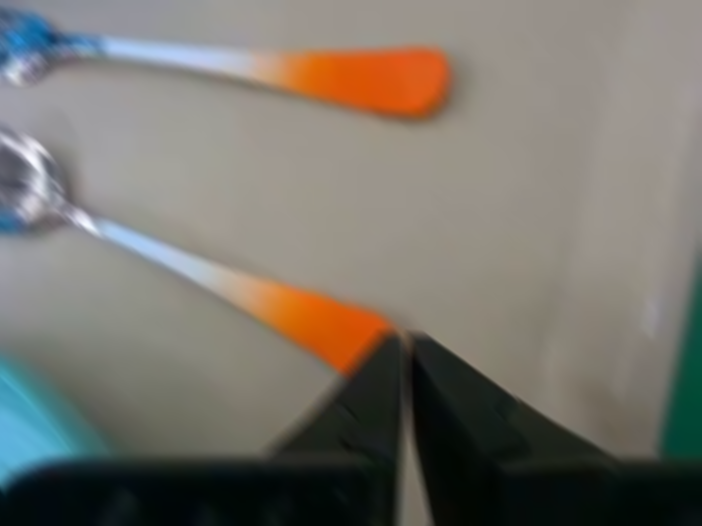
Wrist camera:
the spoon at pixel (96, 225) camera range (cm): 16.0
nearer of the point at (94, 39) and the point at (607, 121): point at (607, 121)
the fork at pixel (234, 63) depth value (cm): 15.5
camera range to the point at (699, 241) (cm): 12.0
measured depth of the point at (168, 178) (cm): 15.7
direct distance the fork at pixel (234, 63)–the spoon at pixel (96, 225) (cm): 6.7
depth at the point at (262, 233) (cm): 14.7
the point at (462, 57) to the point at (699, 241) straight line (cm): 7.8
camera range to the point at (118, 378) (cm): 15.1
